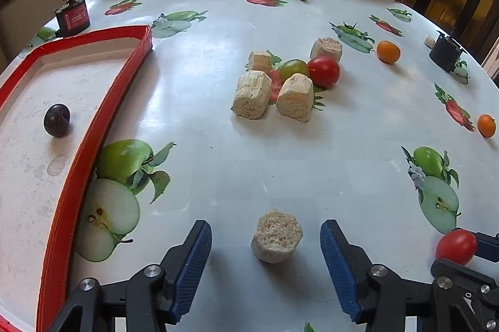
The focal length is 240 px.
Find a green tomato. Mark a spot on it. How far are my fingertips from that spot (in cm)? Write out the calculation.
Where the fingertips would meet: at (264, 225), depth ~ 13.1 cm
Green tomato: at (294, 67), depth ~ 19.9 cm
Forward = object depth - fingertip depth = 19.9 - 13.1 = 6.8 cm
Right of the fingertips ~ 2.7 cm
Down from the fingertips ~ -12.1 cm
Total distance = sqrt(forward**2 + right**2 + down**2) = sqrt(6.8**2 + 2.7**2 + (-12.1)**2) = 14.1 cm
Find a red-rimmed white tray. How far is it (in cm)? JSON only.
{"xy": [97, 127], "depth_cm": 13.2}
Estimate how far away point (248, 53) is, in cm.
23.7
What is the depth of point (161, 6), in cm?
30.5
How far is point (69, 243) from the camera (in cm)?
9.7
